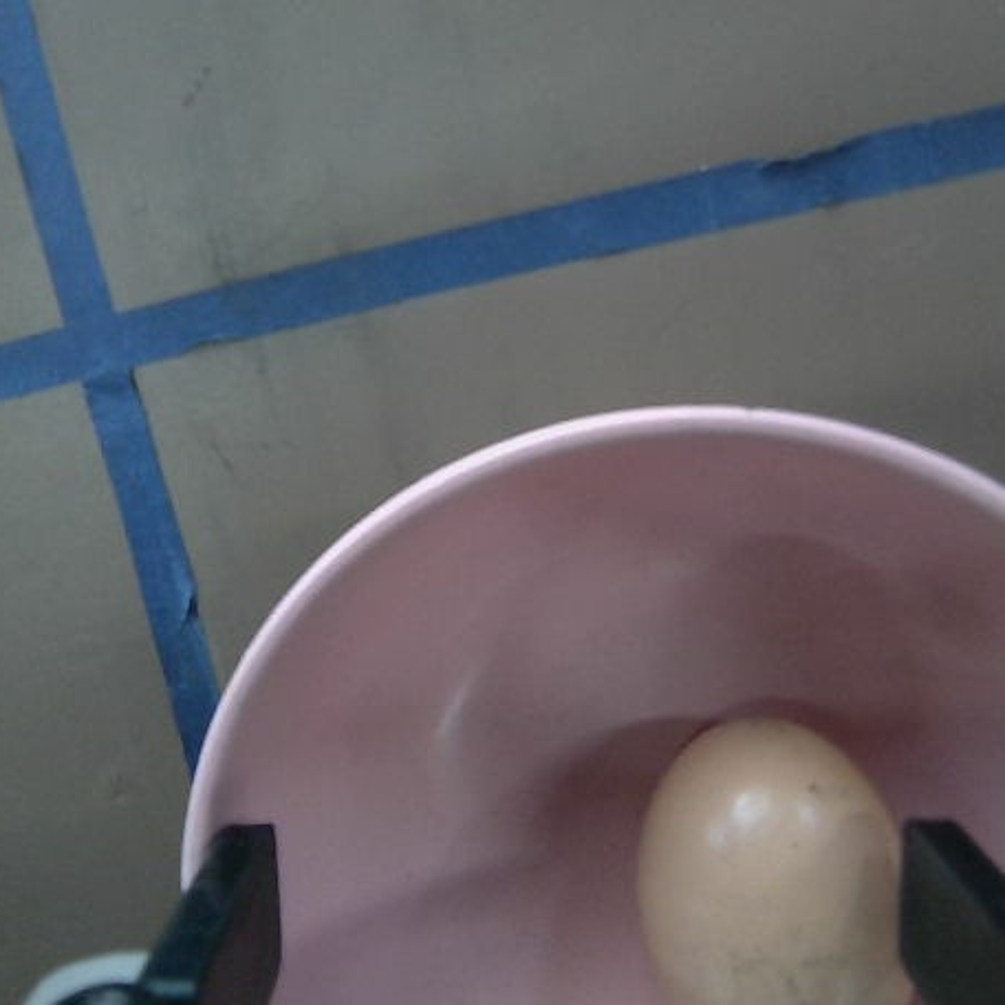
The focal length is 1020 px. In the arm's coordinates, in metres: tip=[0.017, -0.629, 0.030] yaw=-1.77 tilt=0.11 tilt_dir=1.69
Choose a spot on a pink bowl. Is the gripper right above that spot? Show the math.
Pink bowl: pixel (452, 543)
Spot straight below the gripper: (586, 788)
Error right in the image ≈ -0.019 m
Error up in the image ≈ 0.050 m
Image right, in the arm's axes = (cos(yaw), sin(yaw)) = (cos(-1.77), sin(-1.77)) = (-0.198, -0.980)
Image up, in the arm's axes = (-sin(yaw), cos(yaw)) = (0.980, -0.198)
Move = error right × image right + error up × image up = -0.019 × (-0.198, -0.980) + 0.050 × (0.980, -0.198) = (0.053, 0.009) m
Goal = tip + move = (0.017, -0.629) + (0.053, 0.009) = (0.070, -0.620) m
Distance to move = √(0.053² + 0.009²) = 0.054 m
Lined up (within 0.02 m)? 0.054 ≥ 0.02, so no
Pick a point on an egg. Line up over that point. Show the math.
Egg: pixel (772, 851)
Spot straight below the gripper: (586, 788)
Error right in the image ≈ 0.027 m
Error up in the image ≈ 0.006 m, ignoring height (the point only appears below the landing spot because of the viewpoint)
Image right, in the arm's axes = (cos(yaw), sin(yaw)) = (cos(-1.77), sin(-1.77)) = (-0.198, -0.980)
Image up, in the arm's axes = (-sin(yaw), cos(yaw)) = (0.980, -0.198)
Move = error right × image right + error up × image up = 0.027 × (-0.198, -0.980) + 0.006 × (0.980, -0.198) = (0.001, -0.028) m
Goal = tip + move = (0.017, -0.629) + (0.001, -0.028) = (0.018, -0.657) m
Distance to move = √(0.001² + (-0.028)²) = 0.028 m
Already lined up (within 0.02 m)? 0.028 ≥ 0.02, so no
